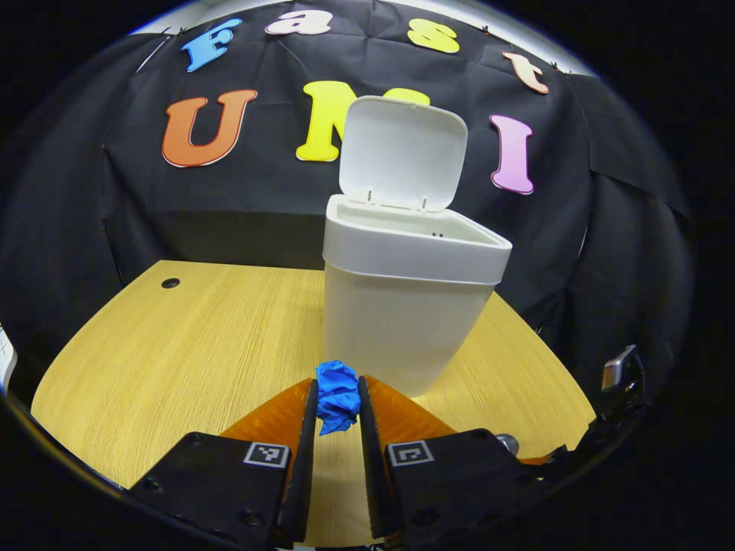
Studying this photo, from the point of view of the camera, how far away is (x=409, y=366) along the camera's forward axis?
282mm

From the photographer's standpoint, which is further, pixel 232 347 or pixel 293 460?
pixel 232 347

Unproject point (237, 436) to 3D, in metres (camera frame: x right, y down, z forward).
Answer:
(-0.049, 0.073, 0.066)

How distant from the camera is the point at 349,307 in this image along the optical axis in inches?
9.17

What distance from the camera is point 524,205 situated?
2.113 feet

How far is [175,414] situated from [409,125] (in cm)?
57.9

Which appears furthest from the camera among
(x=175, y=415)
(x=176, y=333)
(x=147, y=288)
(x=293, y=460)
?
(x=147, y=288)

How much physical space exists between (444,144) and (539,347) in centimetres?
59.6

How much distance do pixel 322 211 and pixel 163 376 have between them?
56.6 centimetres

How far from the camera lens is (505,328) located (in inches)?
22.65

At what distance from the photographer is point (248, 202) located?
0.57 metres

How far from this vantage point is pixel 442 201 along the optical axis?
0.35 meters

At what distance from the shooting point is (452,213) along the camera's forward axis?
35.8 cm

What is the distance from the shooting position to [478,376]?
402 mm

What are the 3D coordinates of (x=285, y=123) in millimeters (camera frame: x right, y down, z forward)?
(-195, -444, 485)

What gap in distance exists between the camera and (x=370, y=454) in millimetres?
67

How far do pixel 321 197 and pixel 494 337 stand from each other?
0.60m

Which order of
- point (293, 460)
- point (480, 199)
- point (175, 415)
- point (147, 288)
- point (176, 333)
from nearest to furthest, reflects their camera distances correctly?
point (293, 460), point (175, 415), point (176, 333), point (147, 288), point (480, 199)

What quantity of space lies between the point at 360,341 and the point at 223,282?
1.536ft

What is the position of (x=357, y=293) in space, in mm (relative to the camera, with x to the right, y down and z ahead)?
(-9, 19, 226)

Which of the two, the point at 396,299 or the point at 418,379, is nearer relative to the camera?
the point at 396,299

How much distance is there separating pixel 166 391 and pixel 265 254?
49.8cm

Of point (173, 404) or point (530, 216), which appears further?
point (530, 216)
